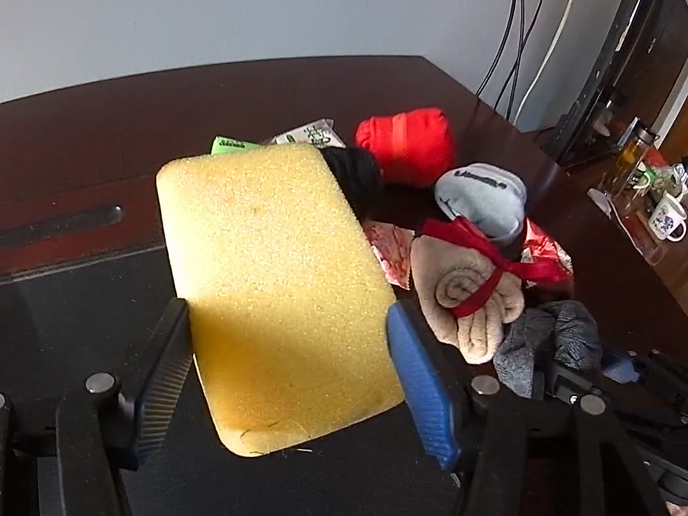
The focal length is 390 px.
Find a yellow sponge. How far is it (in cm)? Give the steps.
Position in the image: (280, 282)
Endpoints: (190, 315), (378, 265)
Apparent size = √((378 − 190)² + (315 − 265)²) = 195 px
Real size ≈ 6.0 cm
Depth = focal length × real size ÷ apparent size = 390 × 6.0 ÷ 195 = 12.0 cm
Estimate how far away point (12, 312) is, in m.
0.18
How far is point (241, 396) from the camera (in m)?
0.10
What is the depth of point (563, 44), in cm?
71.3
